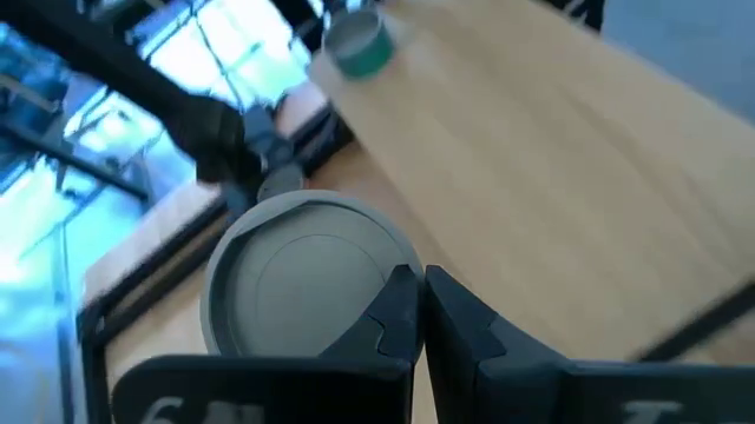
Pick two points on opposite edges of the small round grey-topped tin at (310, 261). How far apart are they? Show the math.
Real span ≈ 6.3 cm
Edges: (205, 342), (377, 211)
Span in pixels = √((377 - 205)² + (342 - 211)²) = 216 px
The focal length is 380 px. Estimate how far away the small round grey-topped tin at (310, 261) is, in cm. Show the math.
Distance = focal length × real span / span in pixels = 380 × 6.3 / 216 = 11.1 cm
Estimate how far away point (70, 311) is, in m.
0.64
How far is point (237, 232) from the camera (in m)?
0.11
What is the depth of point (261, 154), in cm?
52.3
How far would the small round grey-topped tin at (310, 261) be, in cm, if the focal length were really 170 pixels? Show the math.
Distance = focal length × real span / span in pixels = 170 × 6.3 / 216 = 5.0 cm
